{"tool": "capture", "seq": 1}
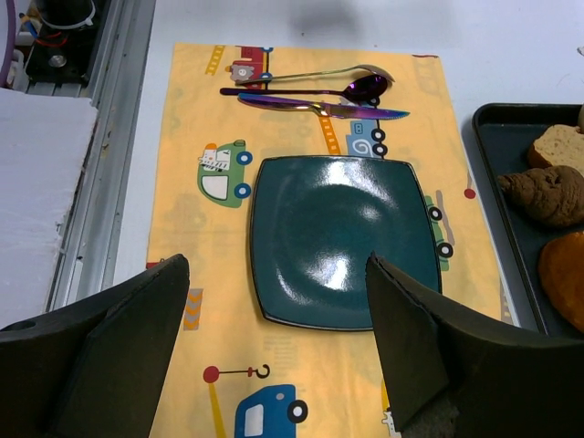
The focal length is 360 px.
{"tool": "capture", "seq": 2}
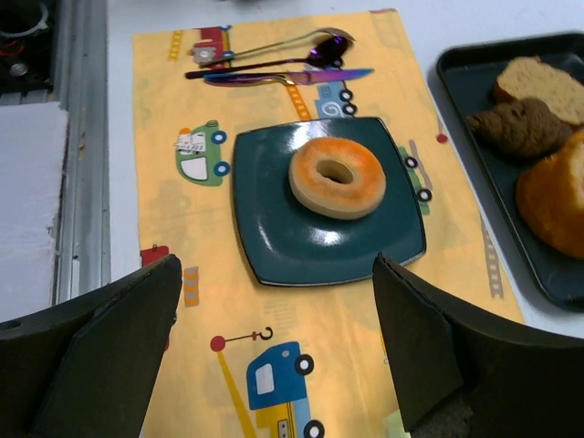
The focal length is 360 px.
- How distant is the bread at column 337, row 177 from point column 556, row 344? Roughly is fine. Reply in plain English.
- I get 0.31 m.
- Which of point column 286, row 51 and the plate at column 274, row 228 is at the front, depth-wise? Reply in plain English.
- It's the plate at column 274, row 228.
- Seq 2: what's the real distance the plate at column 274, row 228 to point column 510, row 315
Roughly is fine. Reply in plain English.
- The distance is about 0.25 m.
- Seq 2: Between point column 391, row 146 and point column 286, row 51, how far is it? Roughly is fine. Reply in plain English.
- My estimate is 0.20 m.
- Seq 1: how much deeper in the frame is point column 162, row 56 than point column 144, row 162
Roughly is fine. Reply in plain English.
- About 0.07 m further away.
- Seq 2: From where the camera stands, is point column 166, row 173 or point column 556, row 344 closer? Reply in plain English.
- I'd say point column 556, row 344.
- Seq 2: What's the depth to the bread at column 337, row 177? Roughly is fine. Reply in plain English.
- Roughly 0.36 m.
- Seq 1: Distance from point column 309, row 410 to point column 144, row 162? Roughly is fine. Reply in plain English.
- 0.30 m or so.
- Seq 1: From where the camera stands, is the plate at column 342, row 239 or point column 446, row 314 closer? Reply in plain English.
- Pretty sure it's point column 446, row 314.
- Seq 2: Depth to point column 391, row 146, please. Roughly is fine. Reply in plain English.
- Its depth is about 0.39 m.
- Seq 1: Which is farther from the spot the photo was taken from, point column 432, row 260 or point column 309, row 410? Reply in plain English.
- My answer is point column 432, row 260.
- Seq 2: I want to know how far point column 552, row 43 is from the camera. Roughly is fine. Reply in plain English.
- 0.47 m.
